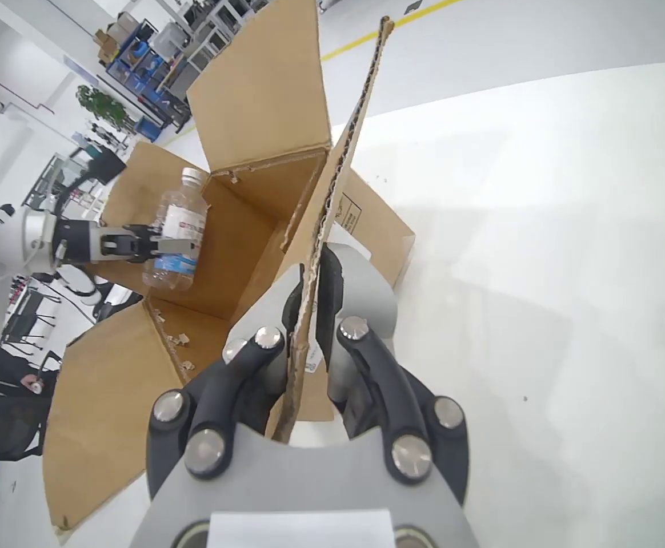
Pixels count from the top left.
So is the spot at column 409, row 11 further from the camera than 3.4m, would you say?
A. No
B. Yes
A. No
How much distance separates the camera from the spot at column 428, row 365?
A. 2.86m
B. 0.29m
C. 0.62m
D. 1.33m
B. 0.29m
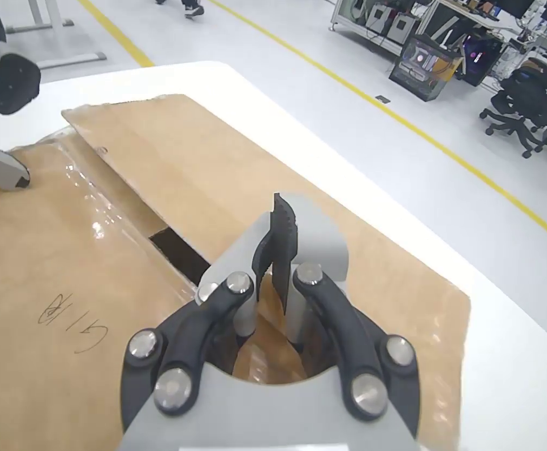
So is the spot at column 99, row 13 further from the camera than 0.93m, would you say?
A. No
B. Yes
B. Yes
How much distance separates the camera from the spot at column 149, row 159?
A. 0.31m
B. 0.19m
B. 0.19m
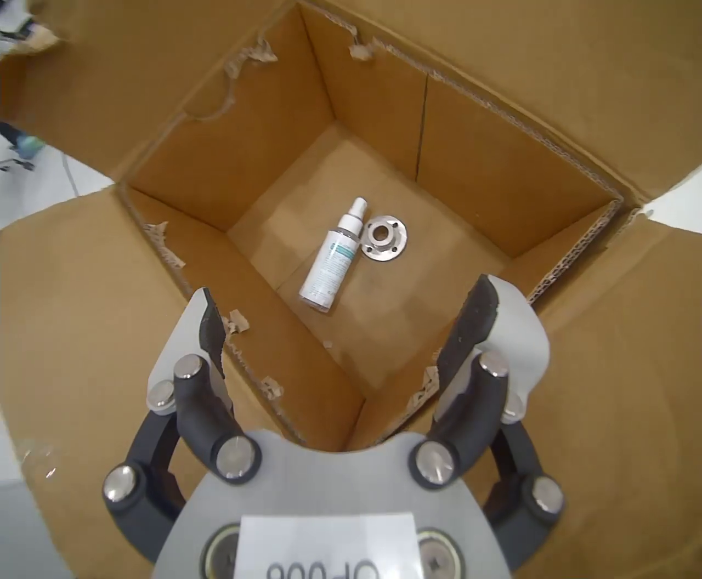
So is the spot at column 172, row 41 further from the camera than 0.1m, would you say?
A. Yes
B. No
A. Yes
How much distance separates the camera from the spot at column 68, row 359?
A. 0.52m
B. 0.36m
C. 0.24m
D. 0.17m
D. 0.17m
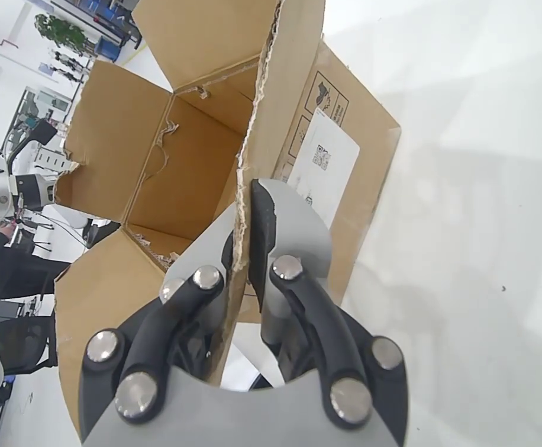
So is the spot at column 20, row 412 further from the camera than 1.6m, would you say?
A. No
B. Yes
B. Yes
How much distance separates the camera from the spot at column 388, row 314?
A. 0.29m
B. 0.16m
C. 0.51m
A. 0.29m
